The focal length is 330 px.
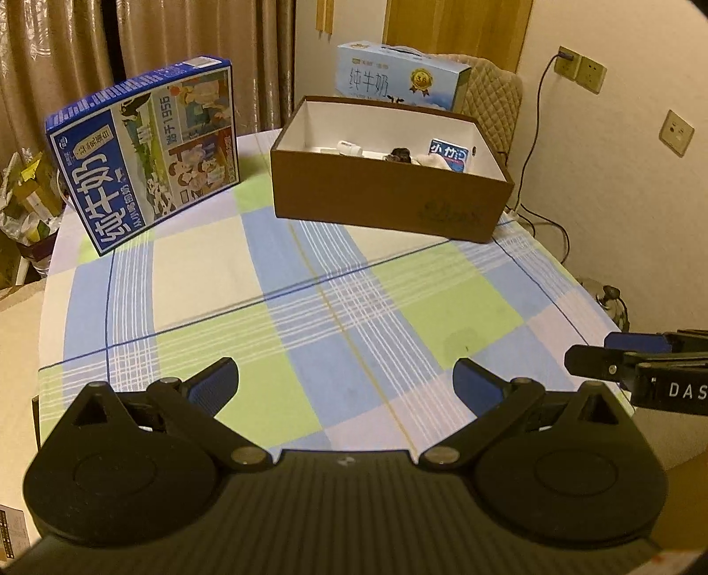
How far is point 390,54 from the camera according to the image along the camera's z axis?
0.557 m

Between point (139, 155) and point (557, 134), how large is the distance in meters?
1.060

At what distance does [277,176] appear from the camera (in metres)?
0.432

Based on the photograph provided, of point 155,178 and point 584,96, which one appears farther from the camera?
point 584,96

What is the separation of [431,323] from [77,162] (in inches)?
20.35

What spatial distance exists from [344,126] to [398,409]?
52.5cm

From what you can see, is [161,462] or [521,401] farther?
[521,401]

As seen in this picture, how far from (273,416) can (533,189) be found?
1.057m

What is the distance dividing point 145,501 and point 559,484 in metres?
0.077

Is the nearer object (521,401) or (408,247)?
(521,401)

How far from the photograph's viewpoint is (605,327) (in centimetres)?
40.1

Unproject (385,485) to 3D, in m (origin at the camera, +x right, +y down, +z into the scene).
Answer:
(0.007, 0.037, 0.052)

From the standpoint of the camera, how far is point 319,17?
3.247 ft

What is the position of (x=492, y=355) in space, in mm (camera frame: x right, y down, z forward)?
(179, 89, 372)

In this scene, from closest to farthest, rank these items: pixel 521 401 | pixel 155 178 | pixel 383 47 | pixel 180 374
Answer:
pixel 521 401, pixel 180 374, pixel 155 178, pixel 383 47

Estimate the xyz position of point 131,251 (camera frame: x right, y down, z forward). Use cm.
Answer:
(-33.9, -4.9, 44.1)

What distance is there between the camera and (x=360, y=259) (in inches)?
18.10

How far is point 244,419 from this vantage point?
30.7cm

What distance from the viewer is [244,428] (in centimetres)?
30.0

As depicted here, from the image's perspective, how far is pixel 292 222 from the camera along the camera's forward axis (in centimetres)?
50.2

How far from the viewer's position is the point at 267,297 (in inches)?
16.22

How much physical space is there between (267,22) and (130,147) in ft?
4.355

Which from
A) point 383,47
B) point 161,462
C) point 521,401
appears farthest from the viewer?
point 383,47
